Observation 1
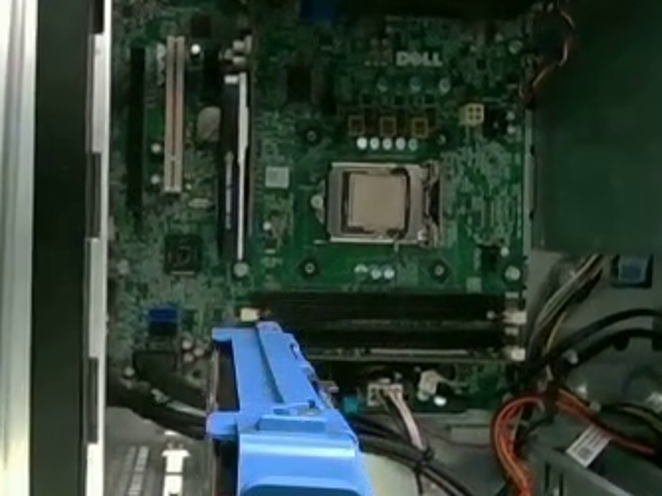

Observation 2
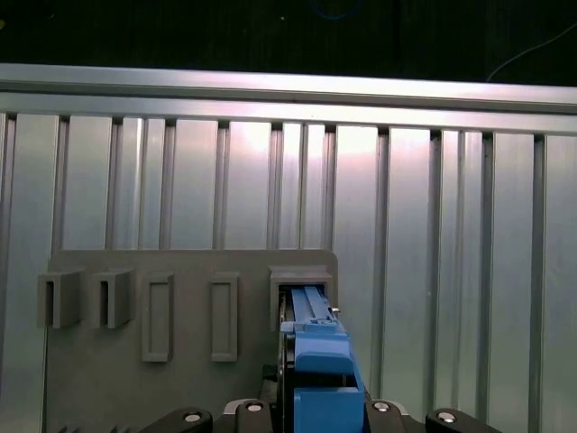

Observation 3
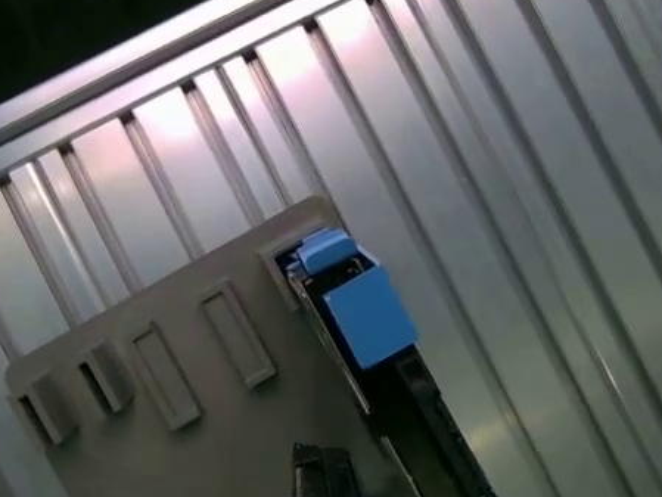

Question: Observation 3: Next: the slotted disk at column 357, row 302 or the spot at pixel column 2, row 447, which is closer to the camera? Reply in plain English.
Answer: That would be the slotted disk at column 357, row 302.

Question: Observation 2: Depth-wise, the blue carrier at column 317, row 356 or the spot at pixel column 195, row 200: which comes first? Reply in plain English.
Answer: It's the blue carrier at column 317, row 356.

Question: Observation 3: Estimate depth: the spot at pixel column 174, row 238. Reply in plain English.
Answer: Approximately 0.328 meters.

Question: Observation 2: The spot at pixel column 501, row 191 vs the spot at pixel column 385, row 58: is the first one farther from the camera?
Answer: No

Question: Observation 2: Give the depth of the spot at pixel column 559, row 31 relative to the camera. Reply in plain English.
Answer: It's about 1.082 meters away.

